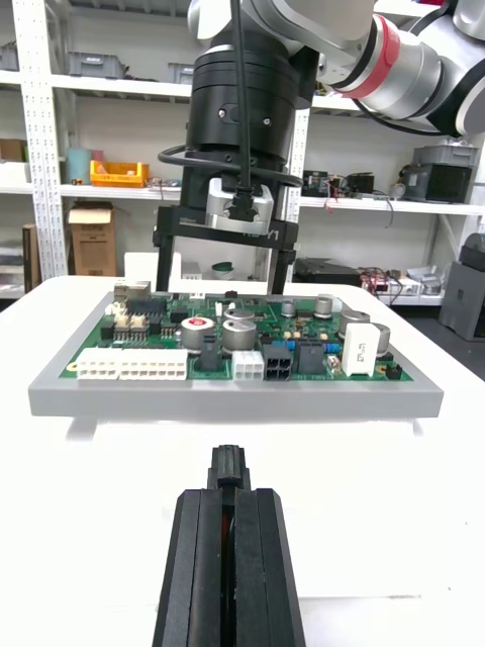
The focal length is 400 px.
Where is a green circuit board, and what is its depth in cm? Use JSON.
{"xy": [268, 317], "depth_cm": 28.7}
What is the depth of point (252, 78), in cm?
29.0
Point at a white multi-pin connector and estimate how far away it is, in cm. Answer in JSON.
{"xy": [243, 365], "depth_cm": 19.9}
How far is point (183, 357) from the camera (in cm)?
19.7
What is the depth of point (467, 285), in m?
2.352
